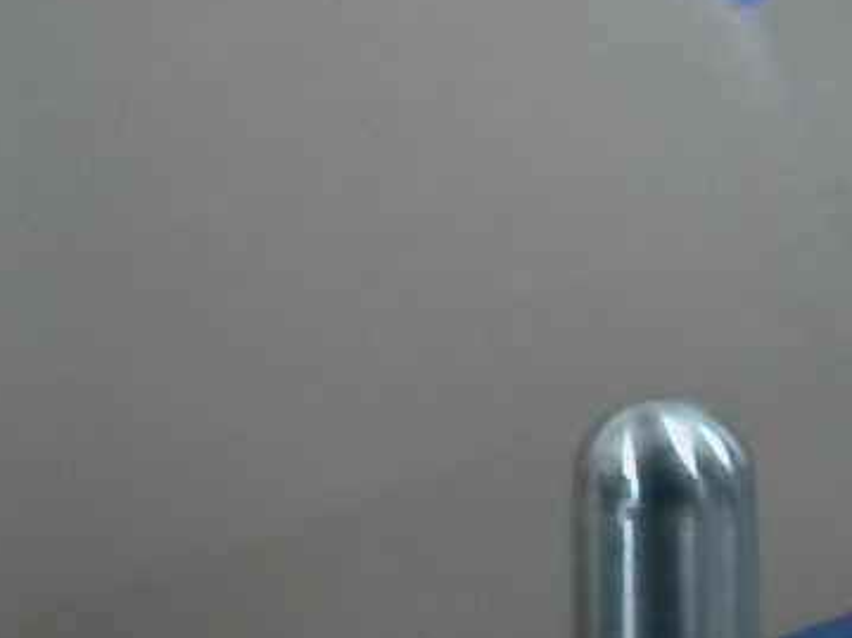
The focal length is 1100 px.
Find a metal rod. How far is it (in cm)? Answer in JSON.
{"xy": [665, 527], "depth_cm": 13.9}
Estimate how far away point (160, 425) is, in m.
0.35
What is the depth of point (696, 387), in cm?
36.6
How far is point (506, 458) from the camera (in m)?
0.35
